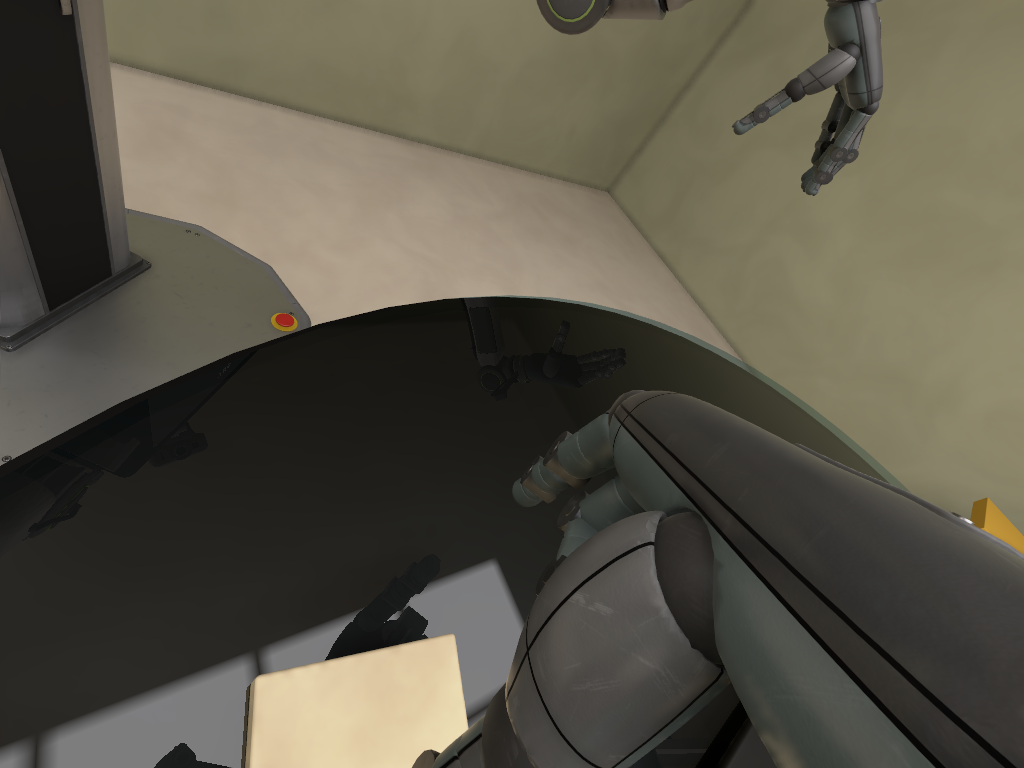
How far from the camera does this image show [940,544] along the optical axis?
0.188 feet

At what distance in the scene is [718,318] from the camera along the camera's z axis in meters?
2.702

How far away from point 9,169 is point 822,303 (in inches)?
111.71

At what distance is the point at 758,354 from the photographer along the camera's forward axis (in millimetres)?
2560

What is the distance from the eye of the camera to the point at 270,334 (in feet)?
2.780

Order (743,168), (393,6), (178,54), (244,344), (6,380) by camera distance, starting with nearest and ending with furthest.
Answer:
(6,380), (244,344), (178,54), (393,6), (743,168)

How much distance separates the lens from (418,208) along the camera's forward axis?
71.85 inches

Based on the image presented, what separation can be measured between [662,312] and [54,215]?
2.367m

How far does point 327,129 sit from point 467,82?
67.6 cm

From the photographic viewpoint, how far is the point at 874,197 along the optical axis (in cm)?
209.3

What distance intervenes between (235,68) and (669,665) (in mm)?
2164

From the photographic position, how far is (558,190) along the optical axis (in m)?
2.714

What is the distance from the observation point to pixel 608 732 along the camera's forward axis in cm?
8.0

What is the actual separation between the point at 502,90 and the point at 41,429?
2.211 meters

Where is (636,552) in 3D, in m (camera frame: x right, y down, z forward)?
(0.023, 0.031, 0.082)

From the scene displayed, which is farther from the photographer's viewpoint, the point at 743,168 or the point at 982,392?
the point at 743,168

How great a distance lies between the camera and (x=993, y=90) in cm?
178.1

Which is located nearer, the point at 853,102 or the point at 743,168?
the point at 853,102

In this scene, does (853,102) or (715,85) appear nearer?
(853,102)

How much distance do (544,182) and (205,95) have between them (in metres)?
1.709

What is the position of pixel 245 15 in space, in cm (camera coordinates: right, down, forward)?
(-89.0, -123.1, 147.4)

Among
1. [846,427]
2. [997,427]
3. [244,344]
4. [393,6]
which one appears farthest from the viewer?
[846,427]

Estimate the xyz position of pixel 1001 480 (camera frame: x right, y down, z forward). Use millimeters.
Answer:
(2112, 416, 1904)
